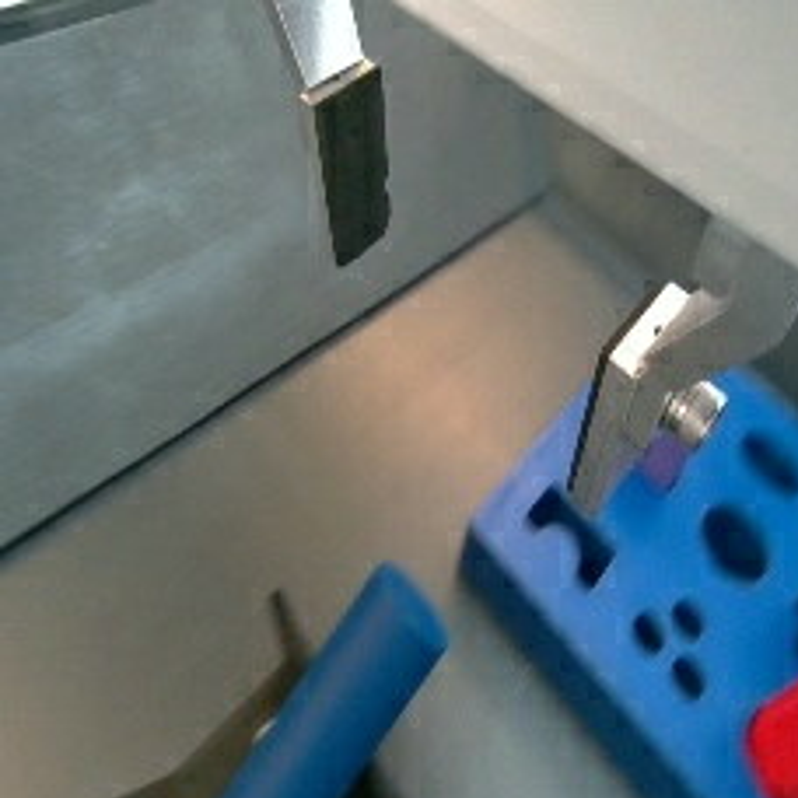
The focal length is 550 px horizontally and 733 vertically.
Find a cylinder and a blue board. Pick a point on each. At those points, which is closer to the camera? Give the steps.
Cylinder: pixel (390, 638), depth ~ 21.6 cm
Blue board: pixel (663, 621), depth ~ 31.1 cm
Compare the depths: 21.6 < 31.1
Answer: cylinder
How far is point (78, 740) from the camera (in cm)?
29.4
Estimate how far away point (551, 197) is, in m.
0.565
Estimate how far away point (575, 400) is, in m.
0.379
